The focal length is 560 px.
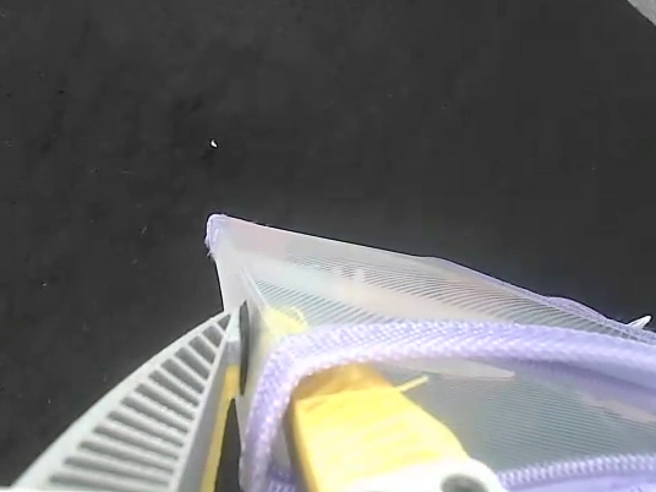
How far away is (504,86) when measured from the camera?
33.1 cm

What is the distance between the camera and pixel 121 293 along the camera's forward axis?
0.280m

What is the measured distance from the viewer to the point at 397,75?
319mm

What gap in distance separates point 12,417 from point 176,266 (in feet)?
0.341

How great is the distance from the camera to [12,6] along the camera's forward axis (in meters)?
0.284

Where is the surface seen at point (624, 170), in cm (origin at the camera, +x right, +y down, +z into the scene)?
(17.8, -4.5, 34.0)

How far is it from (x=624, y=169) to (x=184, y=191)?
0.851ft

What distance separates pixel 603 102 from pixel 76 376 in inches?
13.20

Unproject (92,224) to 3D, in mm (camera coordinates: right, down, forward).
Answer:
(-120, -11, 281)

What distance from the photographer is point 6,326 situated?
0.882 ft

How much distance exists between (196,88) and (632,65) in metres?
0.266

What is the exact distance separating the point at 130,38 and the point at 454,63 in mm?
183

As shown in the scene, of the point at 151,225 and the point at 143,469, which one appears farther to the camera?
the point at 151,225

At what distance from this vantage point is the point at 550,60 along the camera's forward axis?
1.111 ft

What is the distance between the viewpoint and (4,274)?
0.888 ft

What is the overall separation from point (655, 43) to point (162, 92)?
11.95 inches

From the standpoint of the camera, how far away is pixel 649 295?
1.098 feet

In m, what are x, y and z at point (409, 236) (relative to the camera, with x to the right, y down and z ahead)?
(0.045, -0.005, 0.311)

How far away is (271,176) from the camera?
30.0 cm

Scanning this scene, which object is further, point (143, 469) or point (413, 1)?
point (413, 1)
